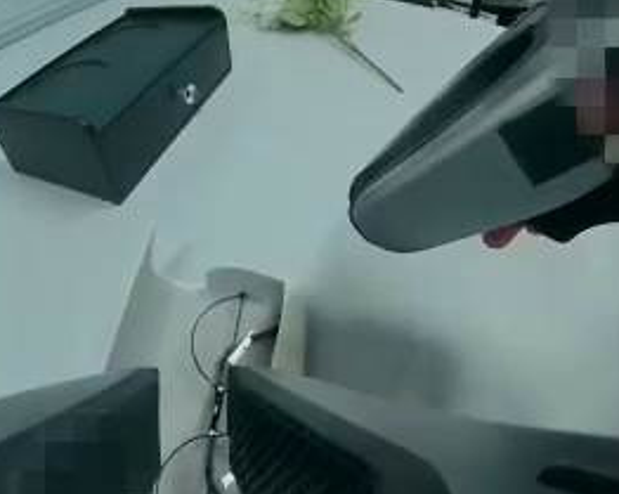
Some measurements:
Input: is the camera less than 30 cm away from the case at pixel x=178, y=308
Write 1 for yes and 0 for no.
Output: 1
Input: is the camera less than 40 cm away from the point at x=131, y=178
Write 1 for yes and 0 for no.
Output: 1
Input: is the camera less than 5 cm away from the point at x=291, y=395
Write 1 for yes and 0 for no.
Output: 0
